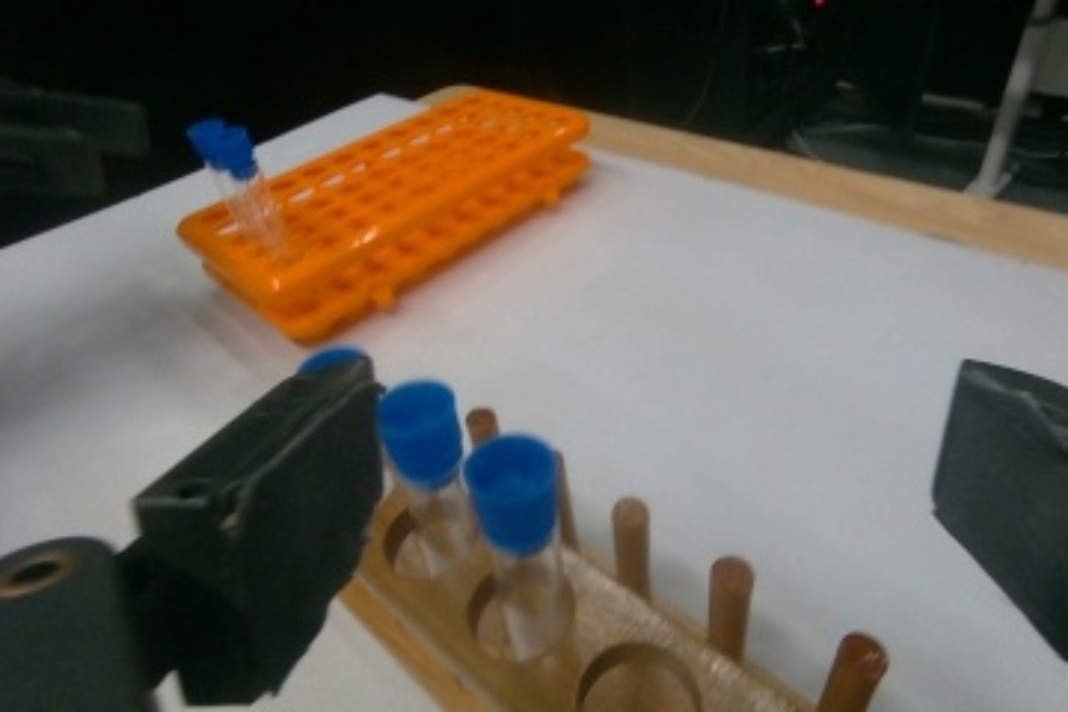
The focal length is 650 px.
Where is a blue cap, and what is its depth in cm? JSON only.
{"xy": [511, 464], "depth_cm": 11.6}
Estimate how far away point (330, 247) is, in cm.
33.9
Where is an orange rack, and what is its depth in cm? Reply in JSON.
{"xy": [419, 191], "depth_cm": 38.3}
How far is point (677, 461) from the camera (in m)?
0.269
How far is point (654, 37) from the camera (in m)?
1.496
